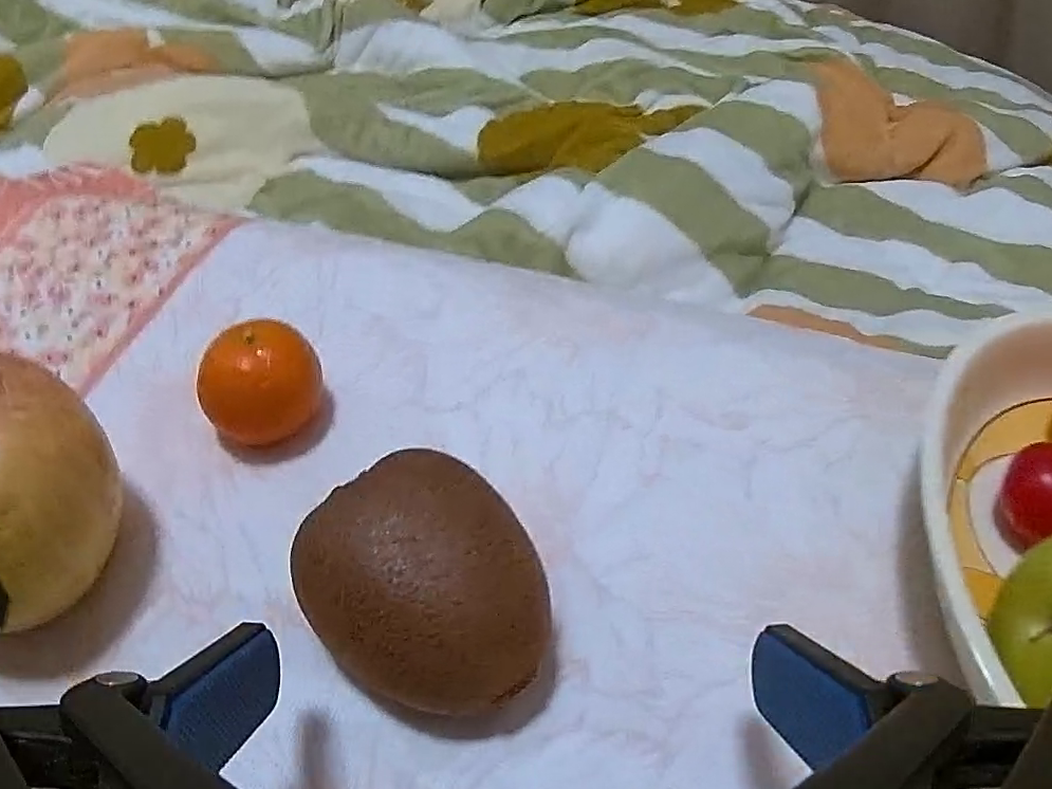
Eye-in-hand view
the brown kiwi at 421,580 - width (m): 0.05
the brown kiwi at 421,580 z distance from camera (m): 0.16
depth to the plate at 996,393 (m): 0.23
